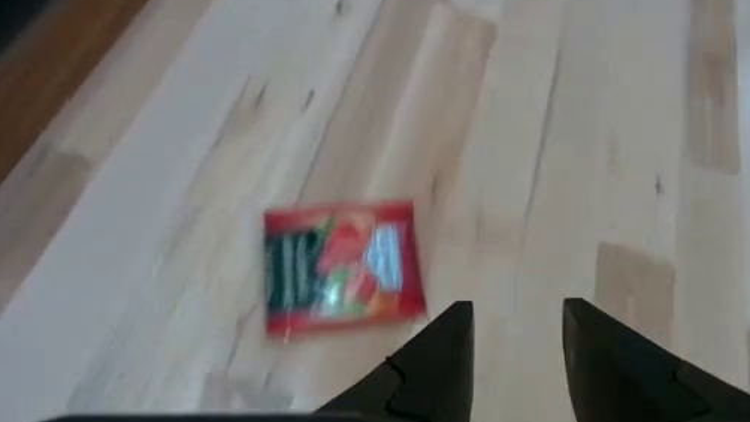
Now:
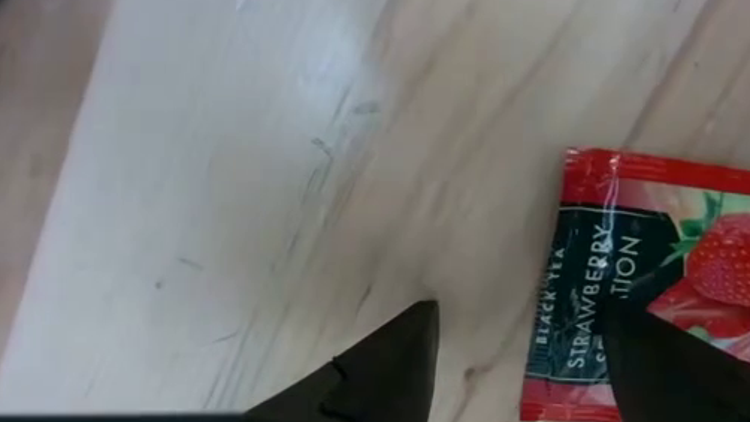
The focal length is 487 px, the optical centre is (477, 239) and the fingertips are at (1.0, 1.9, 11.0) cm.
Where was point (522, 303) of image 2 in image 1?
[262, 280]
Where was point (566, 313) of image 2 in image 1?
[282, 276]
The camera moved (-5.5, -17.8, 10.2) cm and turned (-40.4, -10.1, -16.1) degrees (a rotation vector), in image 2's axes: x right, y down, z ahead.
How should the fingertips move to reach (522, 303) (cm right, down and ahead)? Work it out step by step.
Match in image 1: (262, 280)
Lens distortion: small
With the camera's turn undone = (262, 280) rotated by (40.4, 10.1, 16.1) degrees = (371, -164)
Shift in y = -164 - 303 = -467 px
Pixels from centre = -164 - 239 = -403 px
Depth = (focal length * move down - pixels from centre * move ahead) / shift = (487 * (-17.8) - (-403) * 10.2) / (-467) = (-8668.6 - (-4110.6)) / (-467) = -4558 / (-467) = 9.8 cm
Right of the camera = (x - centre x) * depth / focal length = (522 - 477) * 9.8 / 487 = 0.9 cm
Down from the camera = (y - centre y) * depth / focal length = (303 - 239) * 9.8 / 487 = 1.3 cm
From the fingertips = (right, down, depth) - fingertips = (0.9, 1.3, 9.8) - (1.0, 1.9, 11.0) = (-0.1, -0.6, -1.2) cm
Between the fingers? maybe
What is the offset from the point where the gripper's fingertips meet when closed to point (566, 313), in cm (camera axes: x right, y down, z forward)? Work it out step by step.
Match in image 1: (282, 276)
Lens distortion: small
With the camera's turn undone = (282, 276) rotated by (40.4, 10.1, 16.1) degrees = (394, -164)
Shift in y = -164 - 313 = -477 px
Pixels from centre = -164 - 239 = -403 px
Depth = (focal length * move down - pixels from centre * move ahead) / shift = (487 * (-17.8) - (-403) * 10.2) / (-477) = (-8668.6 - (-4110.6)) / (-477) = -4558 / (-477) = 9.6 cm
Right of the camera = (x - centre x) * depth / focal length = (566 - 477) * 9.6 / 487 = 1.8 cm
Down from the camera = (y - centre y) * depth / focal length = (313 - 239) * 9.6 / 487 = 1.5 cm
From the fingertips = (right, down, depth) - fingertips = (1.8, 1.5, 9.6) - (1.0, 1.9, 11.0) = (0.8, -0.4, -1.4) cm
Between the fingers? yes
